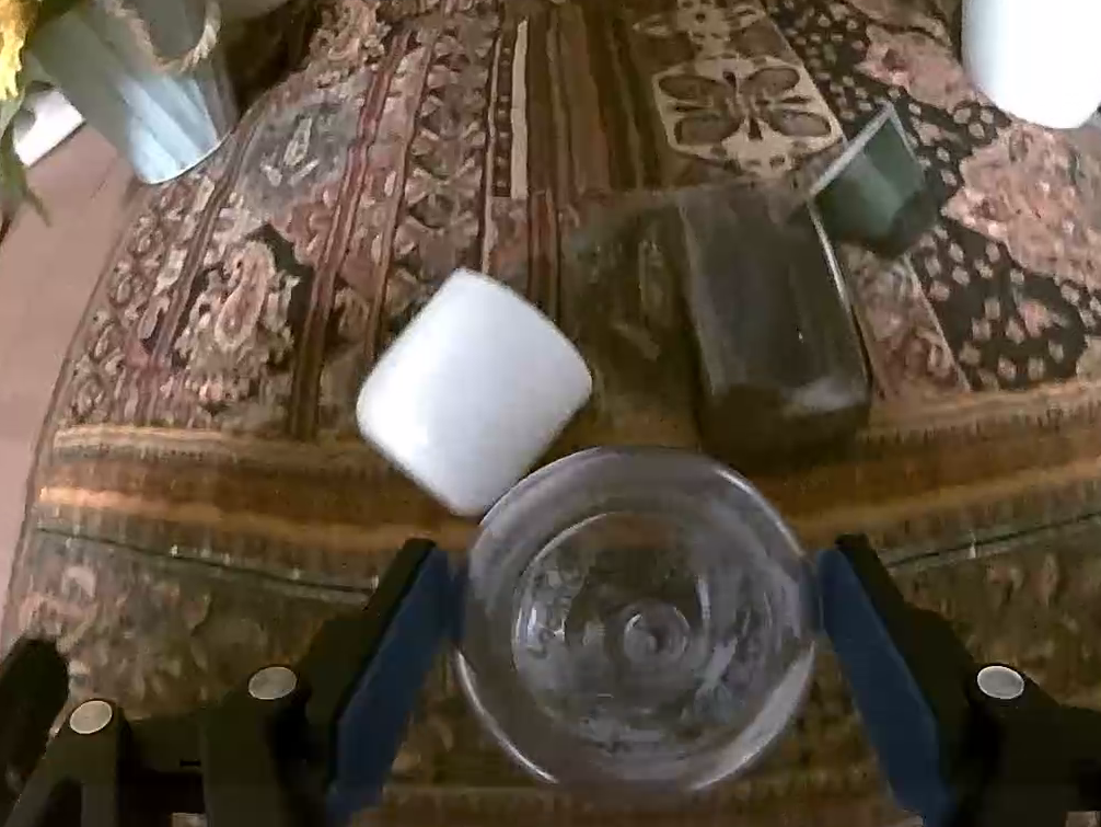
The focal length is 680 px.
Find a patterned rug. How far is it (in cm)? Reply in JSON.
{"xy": [1064, 472], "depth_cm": 24.0}
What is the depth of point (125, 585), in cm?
23.1
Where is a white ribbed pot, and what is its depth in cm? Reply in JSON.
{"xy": [1064, 2], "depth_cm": 28.4}
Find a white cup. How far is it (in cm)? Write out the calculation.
Pixel: (481, 383)
Edge pixels: (404, 472), (539, 312)
Apparent span = sqrt((539 - 404)^2 + (472 - 312)^2) = 209 px
True span ≈ 6.9 cm
Distance = focal length * true span / apparent span = 680 * 6.9 / 209 = 22.4 cm
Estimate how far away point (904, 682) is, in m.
0.07
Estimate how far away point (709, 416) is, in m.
0.22
